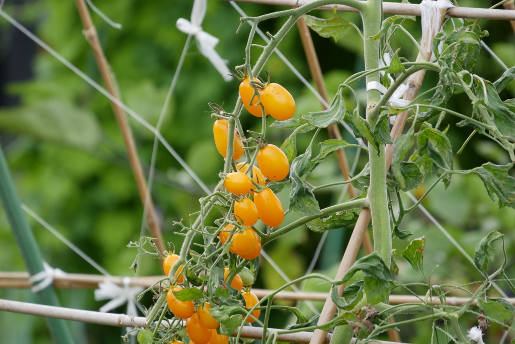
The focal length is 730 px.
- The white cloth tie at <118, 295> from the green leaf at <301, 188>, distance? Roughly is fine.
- 45 cm
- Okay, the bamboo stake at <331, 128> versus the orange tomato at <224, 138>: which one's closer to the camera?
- the orange tomato
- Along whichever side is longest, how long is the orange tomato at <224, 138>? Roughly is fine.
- 4 cm
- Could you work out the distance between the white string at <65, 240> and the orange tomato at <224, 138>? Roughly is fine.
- 47 cm
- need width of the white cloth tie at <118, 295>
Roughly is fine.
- 4 cm
